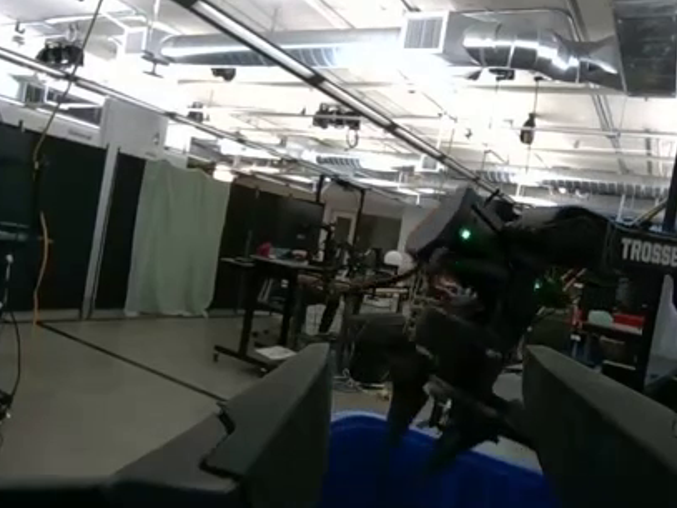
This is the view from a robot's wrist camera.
Prompt: Between point (438, 5) and point (632, 254), which is further from where the shot was taken?
Response: point (438, 5)

Prompt: What's the camera's distance to point (373, 52) in meters? No need to be exact.
Response: 3.6 metres

Prompt: Give me the direct distance from point (632, 254) to point (438, 5). In meters, please. No need to be exact.
Response: 3.4 metres

Prompt: What depth does the camera see point (553, 19) at in meters? No need to be exact.
Response: 3.3 metres

Prompt: Which one is closer up, point (416, 14) or point (539, 152)?
Response: point (416, 14)

Prompt: how far away is point (642, 230) from the camera in this shot
In meters, please. No need to be exact.
Response: 0.5 metres

Prompt: What distance separates point (416, 14) from point (642, 230) in meters? No need to be exact.
Response: 3.3 metres

Prompt: Could you tell me how far apart point (553, 19) and point (373, 52) really are in meters? No need to be exact.
Response: 1.2 metres

